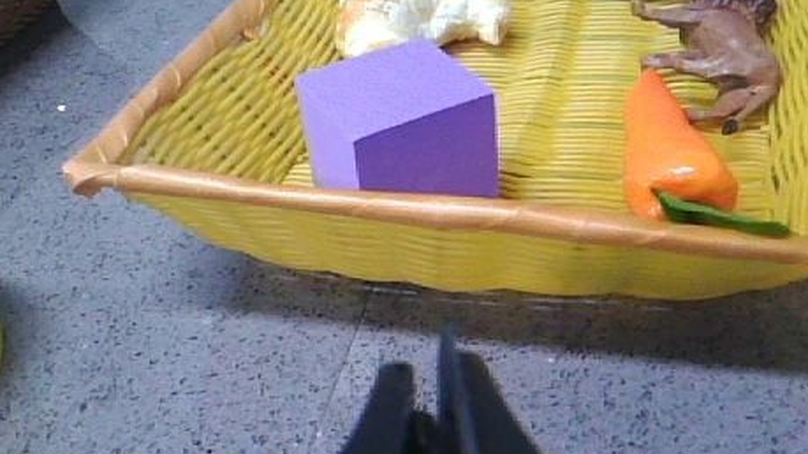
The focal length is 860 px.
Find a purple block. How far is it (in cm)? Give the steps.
Location: (400, 120)
Edge pixels: (304, 122), (494, 116)
Span in pixels = √((494 - 304)² + (122 - 116)²) = 190 px
Physical span ≈ 7.6 cm
Depth = focal length × physical span / span in pixels = 860 × 7.6 / 190 = 34.4 cm
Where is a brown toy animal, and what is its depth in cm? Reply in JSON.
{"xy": [722, 23], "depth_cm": 42.8}
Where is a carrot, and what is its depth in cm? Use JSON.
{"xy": [671, 157], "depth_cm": 32.1}
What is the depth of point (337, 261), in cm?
32.2
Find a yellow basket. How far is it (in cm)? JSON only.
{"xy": [205, 146], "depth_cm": 36.6}
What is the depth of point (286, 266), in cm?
34.2
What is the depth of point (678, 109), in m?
0.361
